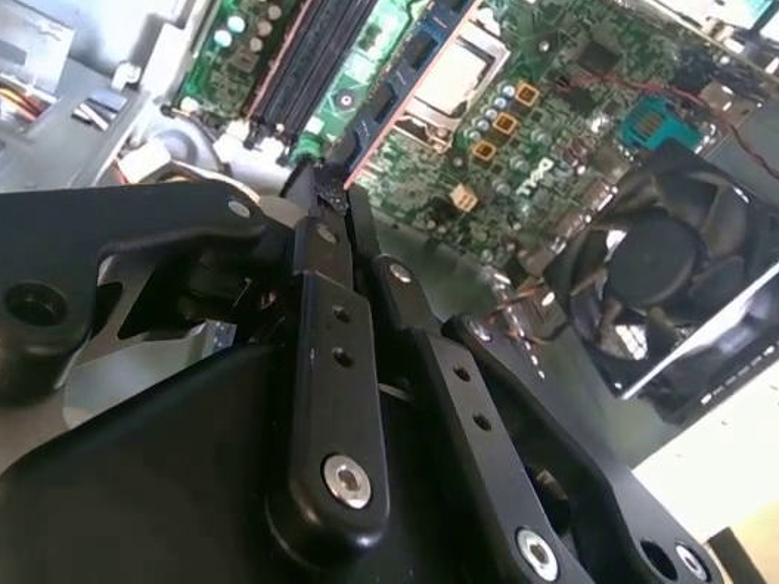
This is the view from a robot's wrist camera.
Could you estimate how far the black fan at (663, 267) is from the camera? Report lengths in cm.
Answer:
Looking through the camera, the black fan at (663, 267) is about 24.9 centimeters away.
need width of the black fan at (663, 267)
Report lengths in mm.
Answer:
The black fan at (663, 267) is roughly 90 millimeters across.
